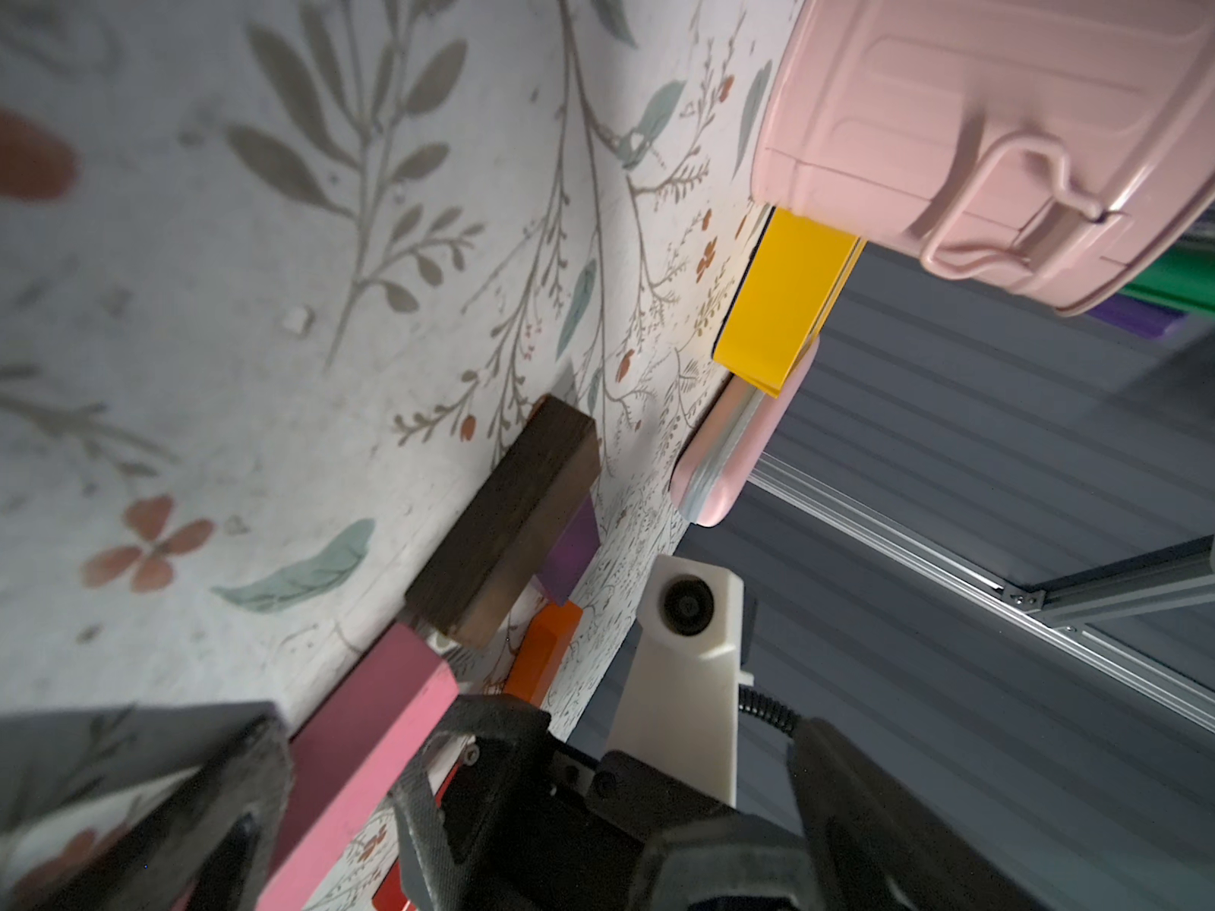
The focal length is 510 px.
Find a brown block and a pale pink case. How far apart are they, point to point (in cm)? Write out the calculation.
Brown block: at (465, 590), depth ≈ 11.4 cm
Pale pink case: at (1022, 140), depth ≈ 13.6 cm
Offset in the image plane ≈ 18.0 cm
Depth offset = 13.6 − 11.4 = 2.2 cm
Straight-line distance = √(offset in the image plane² + depth offset²) = √(18.0² + 2.2²) = 18.1 cm
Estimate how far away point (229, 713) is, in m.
0.09
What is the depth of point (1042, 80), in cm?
13.7
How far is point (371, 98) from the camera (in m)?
0.06
